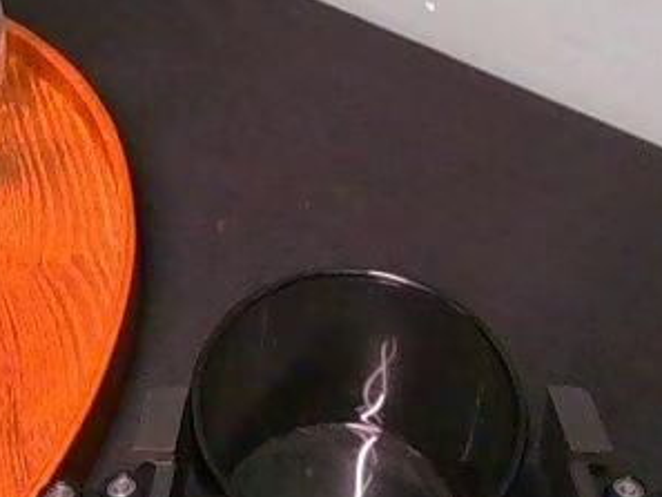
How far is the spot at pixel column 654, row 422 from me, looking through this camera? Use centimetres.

24.7 cm

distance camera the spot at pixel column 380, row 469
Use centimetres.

21.1 cm

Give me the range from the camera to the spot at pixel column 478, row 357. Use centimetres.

19.1 cm

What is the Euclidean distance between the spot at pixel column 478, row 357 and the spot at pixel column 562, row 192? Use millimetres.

138 mm

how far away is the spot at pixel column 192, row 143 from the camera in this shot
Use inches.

12.6 in

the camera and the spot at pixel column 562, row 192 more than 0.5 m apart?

No

